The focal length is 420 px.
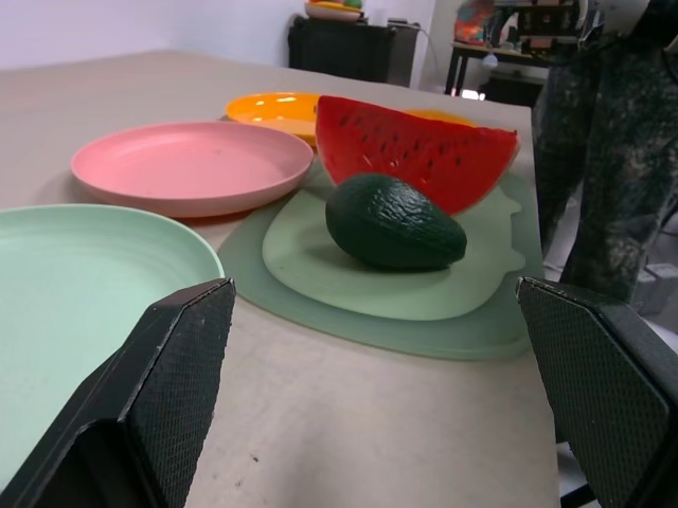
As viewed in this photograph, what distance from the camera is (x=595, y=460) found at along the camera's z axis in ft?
0.230

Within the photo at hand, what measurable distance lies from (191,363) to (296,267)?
0.179 metres

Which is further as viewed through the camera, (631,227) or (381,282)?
(631,227)

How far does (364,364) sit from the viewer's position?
19.6cm

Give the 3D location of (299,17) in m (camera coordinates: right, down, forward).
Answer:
(-0.133, -0.796, 1.371)

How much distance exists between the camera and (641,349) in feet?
0.209

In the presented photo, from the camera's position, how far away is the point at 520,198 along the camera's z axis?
1.245 ft

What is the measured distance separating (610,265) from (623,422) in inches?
33.56

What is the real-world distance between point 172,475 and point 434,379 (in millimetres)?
146

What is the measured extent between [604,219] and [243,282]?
2.476 feet

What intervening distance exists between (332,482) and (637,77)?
0.736 metres

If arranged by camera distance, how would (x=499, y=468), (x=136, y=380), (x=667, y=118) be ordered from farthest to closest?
1. (x=667, y=118)
2. (x=499, y=468)
3. (x=136, y=380)

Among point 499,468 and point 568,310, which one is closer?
point 568,310

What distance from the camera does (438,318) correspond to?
22.5 cm

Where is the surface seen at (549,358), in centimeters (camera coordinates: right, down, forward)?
(4.4, 2.2, 8.7)

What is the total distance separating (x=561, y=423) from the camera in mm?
81

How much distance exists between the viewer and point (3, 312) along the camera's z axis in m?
0.198

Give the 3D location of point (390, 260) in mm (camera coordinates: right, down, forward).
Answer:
(30, 3, 247)

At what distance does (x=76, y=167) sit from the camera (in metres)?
0.305

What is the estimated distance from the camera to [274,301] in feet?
0.746

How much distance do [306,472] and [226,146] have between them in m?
0.338

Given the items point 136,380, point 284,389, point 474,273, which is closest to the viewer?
point 136,380

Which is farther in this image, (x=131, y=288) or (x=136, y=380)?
(x=131, y=288)
